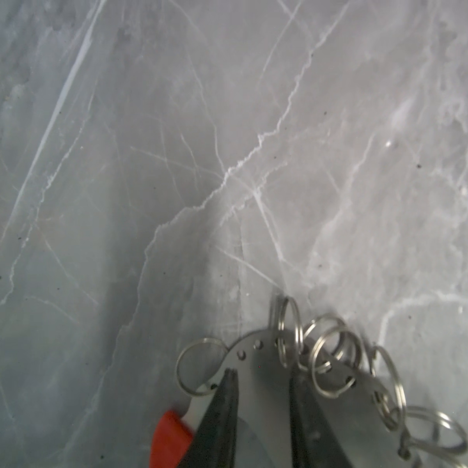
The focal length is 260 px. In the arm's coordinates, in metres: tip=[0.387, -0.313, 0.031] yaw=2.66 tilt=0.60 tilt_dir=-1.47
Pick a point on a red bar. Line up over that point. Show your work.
Red bar: pixel (169, 438)
Going straight down, the gripper lands at: (273, 372)
Gap right in the image ≈ -0.049 m
Gap up in the image ≈ -0.034 m
Image right, in the arm's axes = (cos(yaw), sin(yaw)) = (cos(2.66), sin(2.66)) = (-0.886, 0.463)
Image up, in the arm's axes = (-sin(yaw), cos(yaw)) = (-0.463, -0.886)
Move = gap right × image right + gap up × image up = -0.049 × (-0.886, 0.463) + (-0.034) × (-0.463, -0.886) = (0.059, 0.007) m
Goal = tip + move = (0.387, -0.313) + (0.059, 0.007) = (0.446, -0.306) m
Distance to move = √(0.059² + 0.007²) = 0.059 m
Already lined up (within 0.02 m)? 0.059 ≥ 0.02, so no
